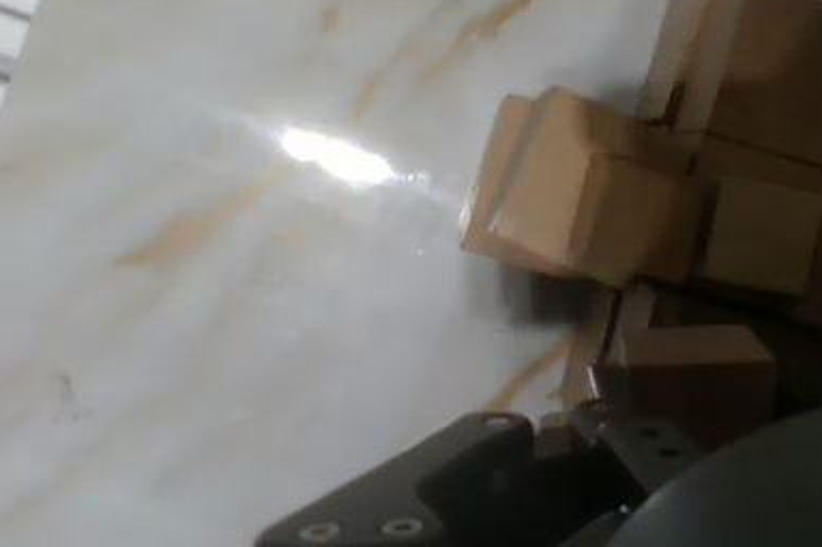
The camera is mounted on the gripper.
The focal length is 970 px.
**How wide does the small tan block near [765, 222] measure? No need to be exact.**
3 cm

